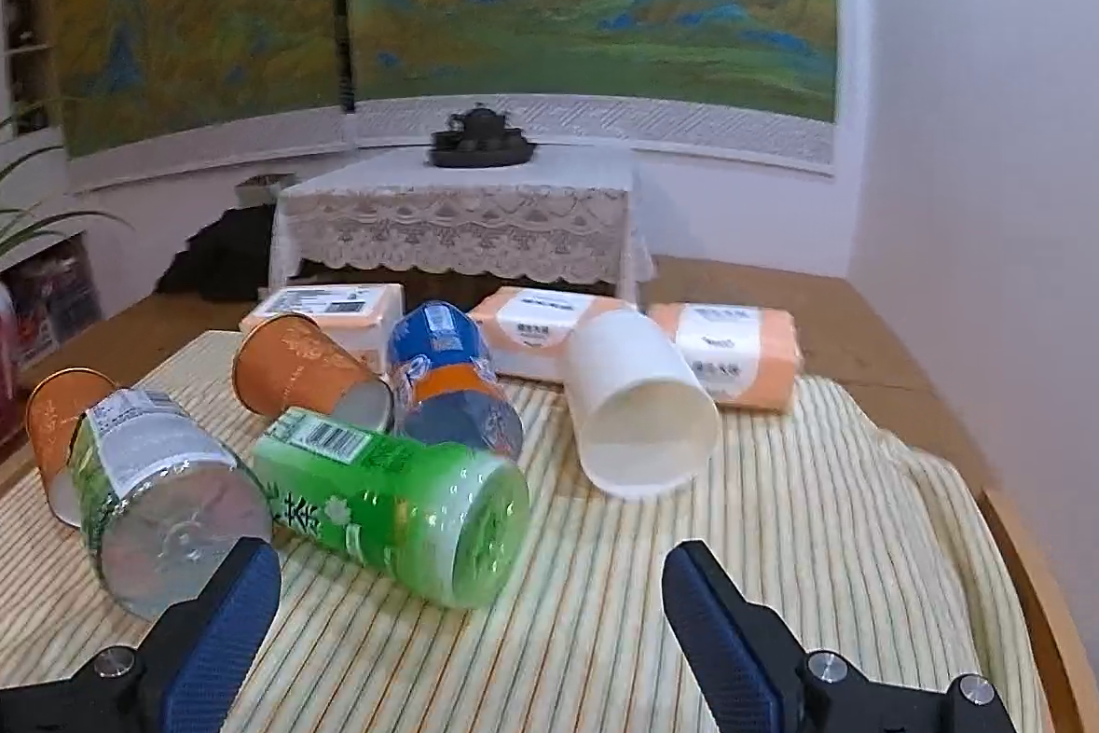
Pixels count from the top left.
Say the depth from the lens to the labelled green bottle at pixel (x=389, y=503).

21.8 cm.

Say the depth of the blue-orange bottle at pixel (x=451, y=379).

28.5 cm.

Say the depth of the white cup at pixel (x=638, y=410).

27.3 cm.

